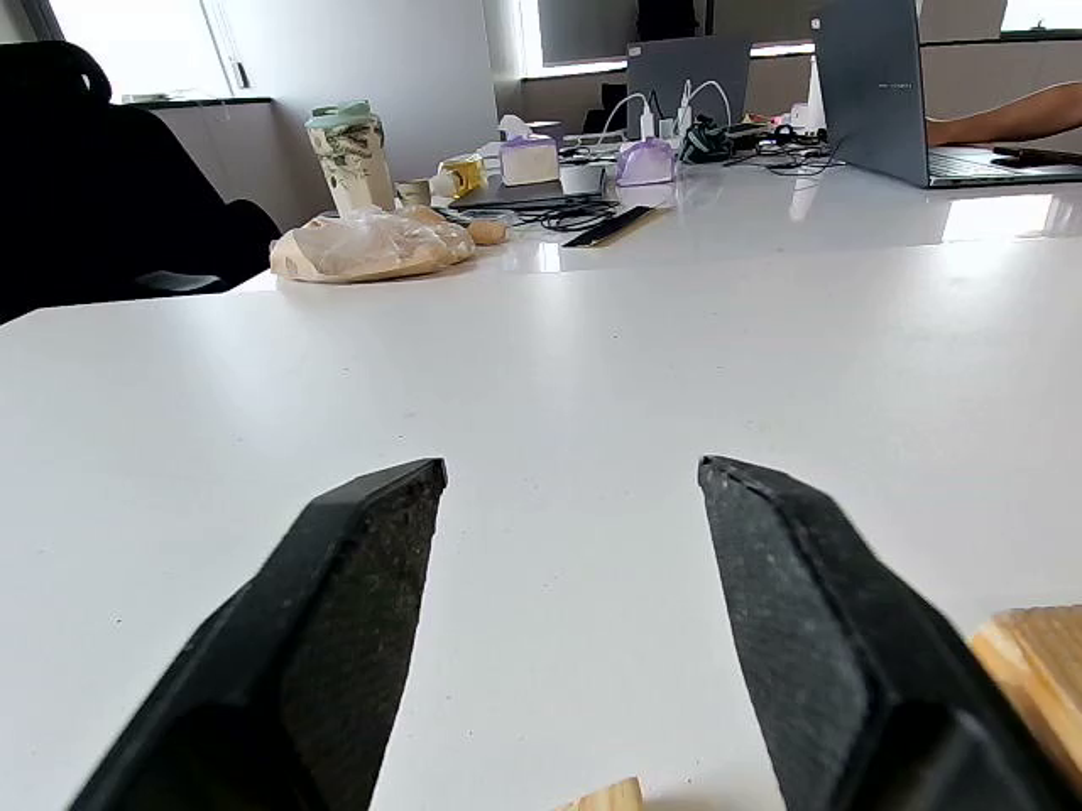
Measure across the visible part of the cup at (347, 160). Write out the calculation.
Actual size ≈ 7.9 cm
Edges: (322, 165), (385, 153)
Apparent size = √((385 − 322)² + (165 − 153)²) = 64 px
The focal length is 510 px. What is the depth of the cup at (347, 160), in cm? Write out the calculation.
Distance from the camera = focal length × actual size / apparent size = 510 × 7.9 / 64 = 63.0 cm
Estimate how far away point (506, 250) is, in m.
0.635
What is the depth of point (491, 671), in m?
0.166
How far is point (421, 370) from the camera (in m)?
0.374
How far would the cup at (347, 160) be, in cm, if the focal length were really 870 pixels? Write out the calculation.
Distance from the camera = focal length × actual size / apparent size = 870 × 7.9 / 64 = 107.4 cm
